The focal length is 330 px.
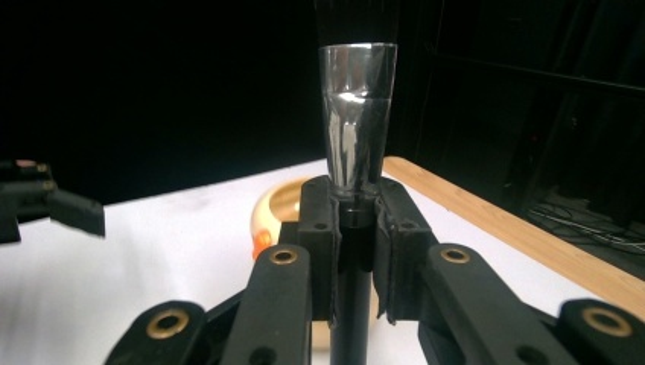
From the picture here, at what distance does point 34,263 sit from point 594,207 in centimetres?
208.1

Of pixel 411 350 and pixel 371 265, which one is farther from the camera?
pixel 411 350

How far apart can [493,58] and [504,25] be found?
0.12 m

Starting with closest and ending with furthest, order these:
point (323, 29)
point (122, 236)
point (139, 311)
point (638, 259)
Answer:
point (323, 29) < point (139, 311) < point (122, 236) < point (638, 259)

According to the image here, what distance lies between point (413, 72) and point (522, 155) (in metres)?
0.57

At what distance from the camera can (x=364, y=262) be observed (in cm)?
9.3

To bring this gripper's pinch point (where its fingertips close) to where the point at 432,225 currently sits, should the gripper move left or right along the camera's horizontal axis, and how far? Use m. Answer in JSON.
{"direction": "right", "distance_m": 0.122}

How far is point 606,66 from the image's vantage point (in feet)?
4.91

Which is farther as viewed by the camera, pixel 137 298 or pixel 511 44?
pixel 511 44

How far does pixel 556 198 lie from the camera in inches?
70.77

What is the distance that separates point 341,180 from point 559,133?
145.4 centimetres

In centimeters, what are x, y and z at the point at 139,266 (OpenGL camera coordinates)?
(-16.9, -7.9, -30.5)

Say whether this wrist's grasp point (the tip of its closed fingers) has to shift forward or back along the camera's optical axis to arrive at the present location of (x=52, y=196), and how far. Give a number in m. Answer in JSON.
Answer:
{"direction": "forward", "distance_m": 0.109}

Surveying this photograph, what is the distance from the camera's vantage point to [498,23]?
120.8 cm

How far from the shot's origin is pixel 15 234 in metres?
0.22

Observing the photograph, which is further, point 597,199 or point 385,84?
point 597,199

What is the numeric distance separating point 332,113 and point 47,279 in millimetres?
329

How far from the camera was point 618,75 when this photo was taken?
149.0 cm

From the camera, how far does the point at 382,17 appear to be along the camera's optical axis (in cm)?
7.6

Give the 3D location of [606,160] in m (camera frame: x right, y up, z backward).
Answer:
(1.311, 0.100, -1.512)

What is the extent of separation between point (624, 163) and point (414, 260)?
1.91m

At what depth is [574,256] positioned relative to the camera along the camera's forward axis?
378 mm

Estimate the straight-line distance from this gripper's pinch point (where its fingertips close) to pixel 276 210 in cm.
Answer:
13.7

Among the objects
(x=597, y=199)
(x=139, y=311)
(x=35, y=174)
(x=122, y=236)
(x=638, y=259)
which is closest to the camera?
(x=35, y=174)

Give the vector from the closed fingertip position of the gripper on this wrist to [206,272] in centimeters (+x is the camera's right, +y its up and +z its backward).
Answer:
(-11.5, -7.7, -19.1)

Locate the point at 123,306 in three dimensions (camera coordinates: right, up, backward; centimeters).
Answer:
(-16.0, -10.0, -26.5)

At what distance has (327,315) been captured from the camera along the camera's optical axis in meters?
0.08
